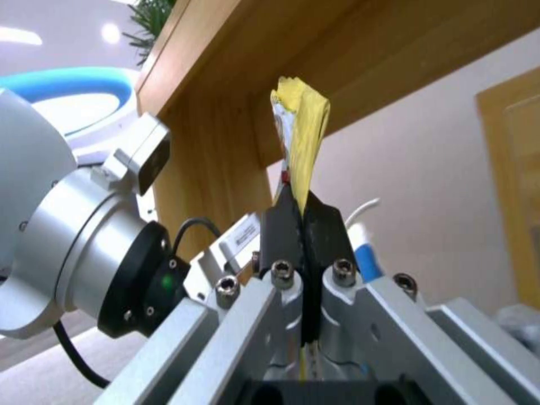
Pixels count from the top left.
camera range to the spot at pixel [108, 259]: 0.19m
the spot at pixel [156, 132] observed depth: 0.21m
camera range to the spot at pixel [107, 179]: 0.20m
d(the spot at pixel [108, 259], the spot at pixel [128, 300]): 0.03m
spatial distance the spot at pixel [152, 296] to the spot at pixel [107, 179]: 0.07m
